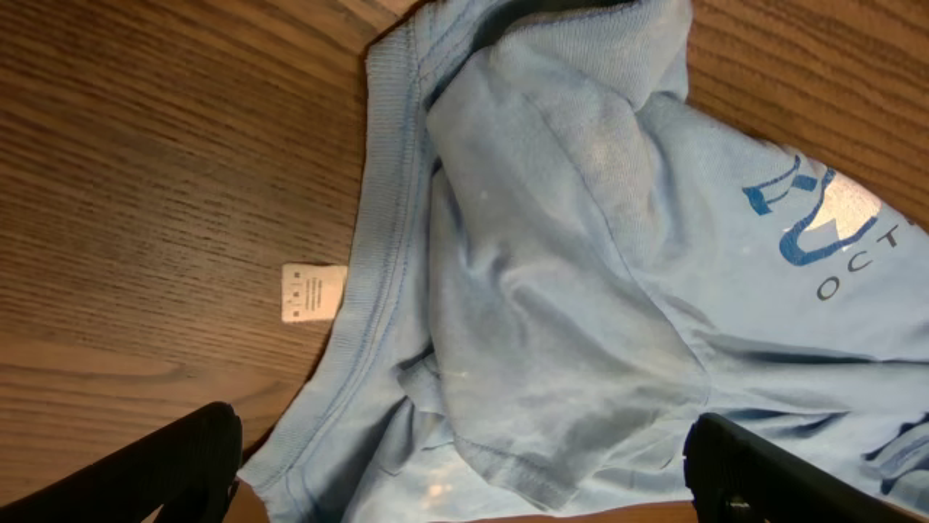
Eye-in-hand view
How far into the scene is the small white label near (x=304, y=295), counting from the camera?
187 mm

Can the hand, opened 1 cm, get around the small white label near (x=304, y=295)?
no

